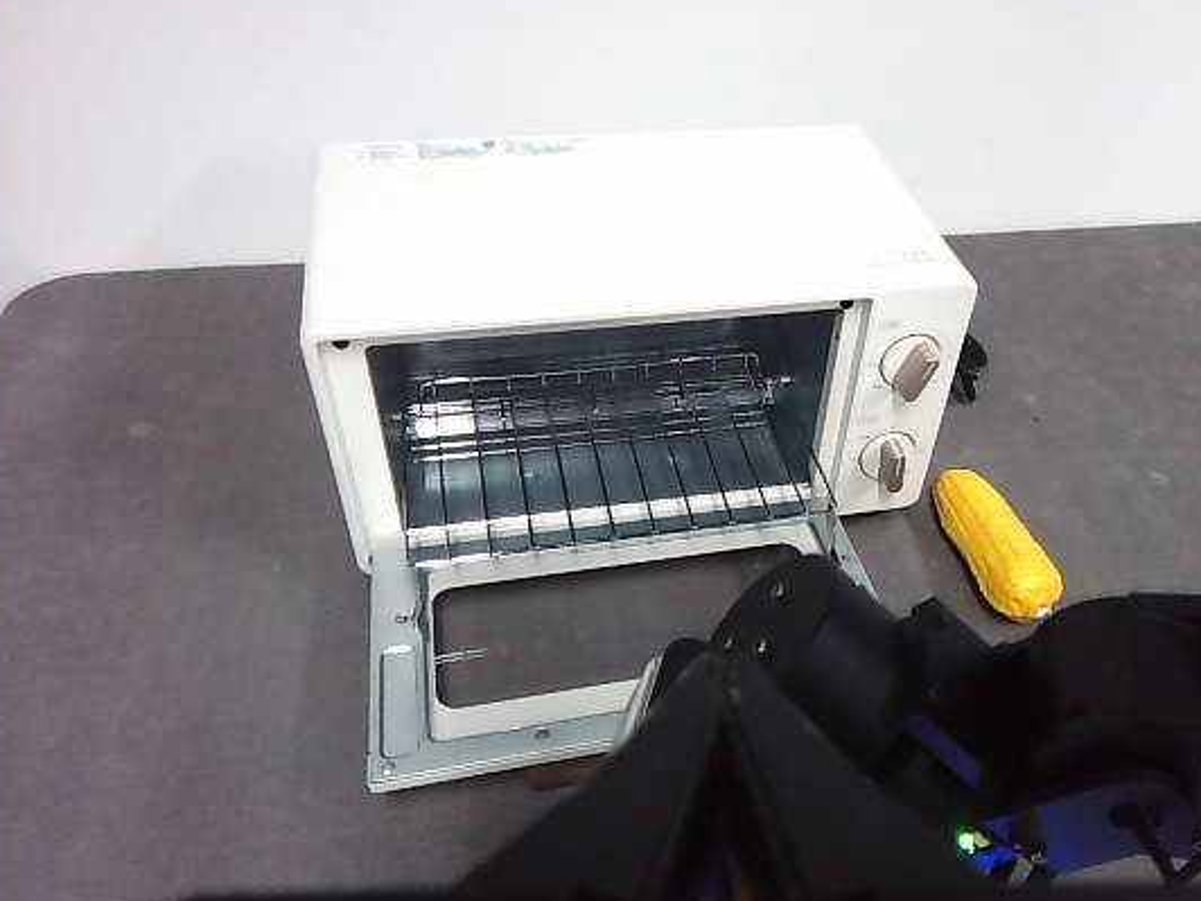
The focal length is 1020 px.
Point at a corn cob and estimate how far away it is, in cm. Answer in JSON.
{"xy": [992, 547], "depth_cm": 65.6}
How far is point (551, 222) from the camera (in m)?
0.58
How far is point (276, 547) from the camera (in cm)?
65.9
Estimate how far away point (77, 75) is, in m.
0.77
